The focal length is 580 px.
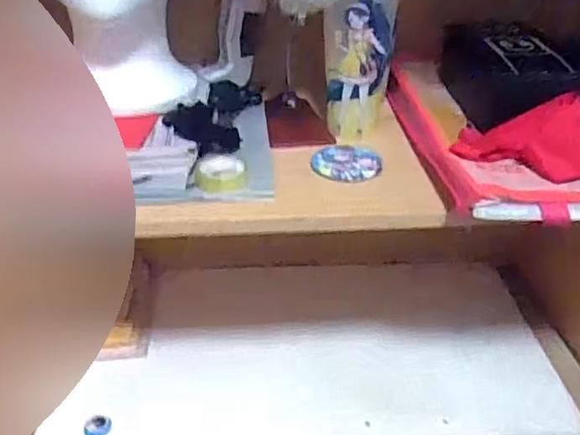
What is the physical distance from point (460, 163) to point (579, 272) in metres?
0.298

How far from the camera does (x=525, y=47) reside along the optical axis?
23.56 inches

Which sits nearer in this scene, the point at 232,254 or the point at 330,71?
the point at 330,71

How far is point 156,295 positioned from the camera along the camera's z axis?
861 millimetres

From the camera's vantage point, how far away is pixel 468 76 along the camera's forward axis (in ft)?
2.229

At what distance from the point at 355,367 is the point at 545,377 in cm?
24.5

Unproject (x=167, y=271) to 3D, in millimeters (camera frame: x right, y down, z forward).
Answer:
(-181, 80, 868)

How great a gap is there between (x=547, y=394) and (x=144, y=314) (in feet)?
1.835

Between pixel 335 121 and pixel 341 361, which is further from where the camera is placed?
pixel 341 361

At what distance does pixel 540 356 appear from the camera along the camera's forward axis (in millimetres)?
759

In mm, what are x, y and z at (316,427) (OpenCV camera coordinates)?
(32, 259, 711)

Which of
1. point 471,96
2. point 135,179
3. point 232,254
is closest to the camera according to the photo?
point 135,179

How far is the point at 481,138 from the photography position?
558 mm

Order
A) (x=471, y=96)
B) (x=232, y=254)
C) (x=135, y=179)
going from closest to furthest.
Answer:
(x=135, y=179) → (x=471, y=96) → (x=232, y=254)

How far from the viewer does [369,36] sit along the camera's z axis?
566mm

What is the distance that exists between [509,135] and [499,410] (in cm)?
33.7

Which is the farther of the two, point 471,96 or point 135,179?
point 471,96

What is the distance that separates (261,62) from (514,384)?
51.7 cm

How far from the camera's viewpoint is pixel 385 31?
0.573 meters

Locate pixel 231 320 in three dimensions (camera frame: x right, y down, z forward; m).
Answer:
(-0.091, 0.162, 0.914)

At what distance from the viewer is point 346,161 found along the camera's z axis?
572 mm

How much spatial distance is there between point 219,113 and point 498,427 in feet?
1.595

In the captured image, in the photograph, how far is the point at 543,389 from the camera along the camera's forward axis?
706 millimetres
